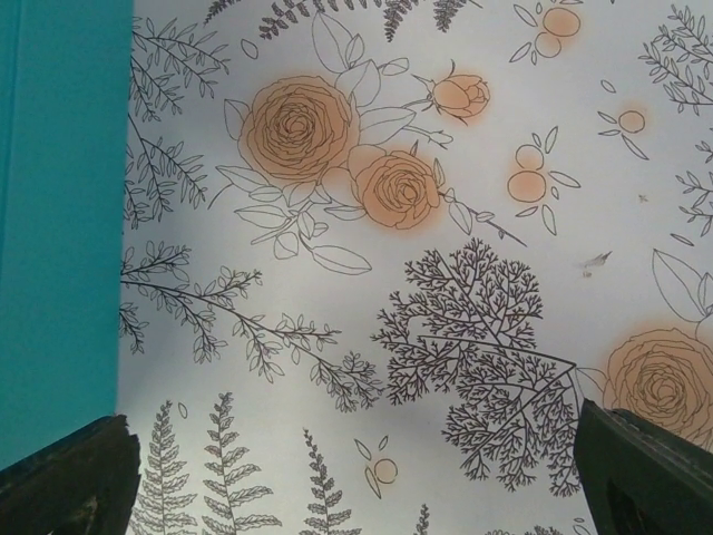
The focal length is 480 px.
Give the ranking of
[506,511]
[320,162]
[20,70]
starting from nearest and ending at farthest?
1. [20,70]
2. [506,511]
3. [320,162]

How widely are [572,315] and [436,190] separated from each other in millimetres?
60

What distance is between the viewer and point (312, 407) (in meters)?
0.152

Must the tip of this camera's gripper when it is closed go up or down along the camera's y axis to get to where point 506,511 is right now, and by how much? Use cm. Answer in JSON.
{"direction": "down", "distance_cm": 3.9}

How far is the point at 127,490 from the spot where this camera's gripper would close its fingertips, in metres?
0.048

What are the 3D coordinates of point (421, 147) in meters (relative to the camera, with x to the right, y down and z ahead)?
(0.022, -0.041, 0.163)

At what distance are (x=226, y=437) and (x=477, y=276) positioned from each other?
9.6cm

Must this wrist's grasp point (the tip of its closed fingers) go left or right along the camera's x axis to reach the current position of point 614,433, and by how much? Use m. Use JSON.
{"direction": "right", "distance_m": 0.045}

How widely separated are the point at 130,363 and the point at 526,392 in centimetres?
12.8

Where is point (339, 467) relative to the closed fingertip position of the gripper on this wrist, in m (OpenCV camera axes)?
(-0.007, 0.028, 0.054)

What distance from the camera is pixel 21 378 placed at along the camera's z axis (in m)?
0.113

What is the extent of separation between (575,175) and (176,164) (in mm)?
136

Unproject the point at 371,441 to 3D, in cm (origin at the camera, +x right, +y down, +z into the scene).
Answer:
(0.5, 5.5, 14.9)

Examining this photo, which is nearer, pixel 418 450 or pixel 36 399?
pixel 36 399

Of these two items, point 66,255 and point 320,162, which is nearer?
point 66,255

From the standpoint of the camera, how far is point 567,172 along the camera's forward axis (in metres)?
0.159

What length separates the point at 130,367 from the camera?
0.514 feet

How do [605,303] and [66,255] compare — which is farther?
[605,303]

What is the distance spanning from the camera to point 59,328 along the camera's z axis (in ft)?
0.418

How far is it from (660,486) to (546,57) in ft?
0.467

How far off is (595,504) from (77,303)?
13.9 centimetres

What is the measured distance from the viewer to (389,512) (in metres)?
0.146

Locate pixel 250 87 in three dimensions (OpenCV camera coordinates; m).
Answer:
(-0.038, -0.064, 0.170)

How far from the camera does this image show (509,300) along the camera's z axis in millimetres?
154

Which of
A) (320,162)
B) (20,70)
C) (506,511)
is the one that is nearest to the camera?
(20,70)

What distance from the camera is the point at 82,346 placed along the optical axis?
0.138 metres

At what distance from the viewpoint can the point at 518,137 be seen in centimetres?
16.2
